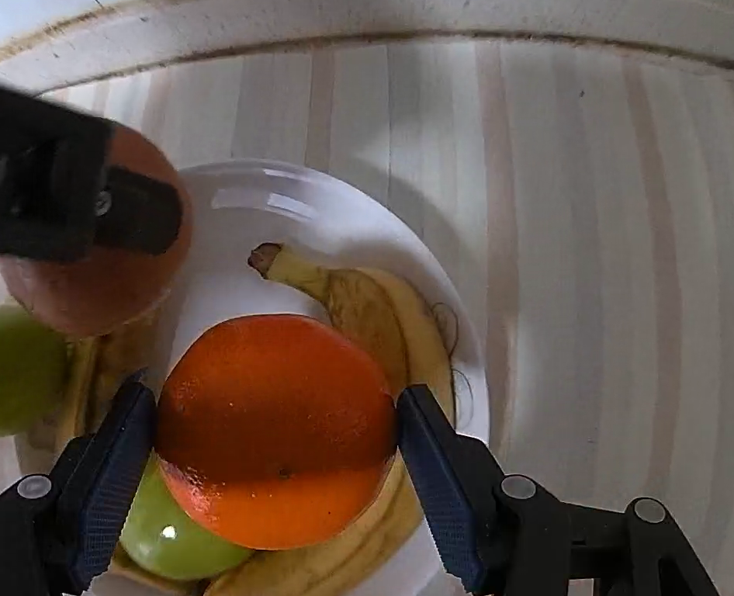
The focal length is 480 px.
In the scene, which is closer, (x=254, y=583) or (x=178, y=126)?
(x=254, y=583)

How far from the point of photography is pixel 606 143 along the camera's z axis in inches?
7.98

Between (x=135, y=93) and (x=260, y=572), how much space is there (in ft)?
0.841

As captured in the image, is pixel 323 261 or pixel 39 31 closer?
pixel 323 261

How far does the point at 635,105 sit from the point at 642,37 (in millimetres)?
46

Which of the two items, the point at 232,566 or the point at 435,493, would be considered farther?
the point at 232,566

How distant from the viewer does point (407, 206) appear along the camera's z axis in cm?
20.8

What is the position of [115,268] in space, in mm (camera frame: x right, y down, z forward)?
(-62, -7, 108)

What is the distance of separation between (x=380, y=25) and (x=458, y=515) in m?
0.225

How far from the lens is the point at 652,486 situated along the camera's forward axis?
0.576 feet

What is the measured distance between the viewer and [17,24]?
195 millimetres

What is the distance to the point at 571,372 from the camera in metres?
0.189

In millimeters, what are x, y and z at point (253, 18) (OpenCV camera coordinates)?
(-53, -142, 209)

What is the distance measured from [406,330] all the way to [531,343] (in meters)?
0.068

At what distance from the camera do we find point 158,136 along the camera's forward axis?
9.05 inches

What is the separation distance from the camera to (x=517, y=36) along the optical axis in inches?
8.46

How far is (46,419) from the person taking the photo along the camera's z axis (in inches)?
6.56

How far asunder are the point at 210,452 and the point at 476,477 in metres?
0.055

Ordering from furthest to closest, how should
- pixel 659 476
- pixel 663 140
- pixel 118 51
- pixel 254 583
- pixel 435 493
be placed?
1. pixel 118 51
2. pixel 663 140
3. pixel 659 476
4. pixel 254 583
5. pixel 435 493

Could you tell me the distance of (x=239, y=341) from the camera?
0.104m

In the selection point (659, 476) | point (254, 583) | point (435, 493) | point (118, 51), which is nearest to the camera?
point (435, 493)

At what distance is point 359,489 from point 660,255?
0.175 m

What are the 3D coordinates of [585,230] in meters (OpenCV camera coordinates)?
(0.099, -0.028, 0.198)
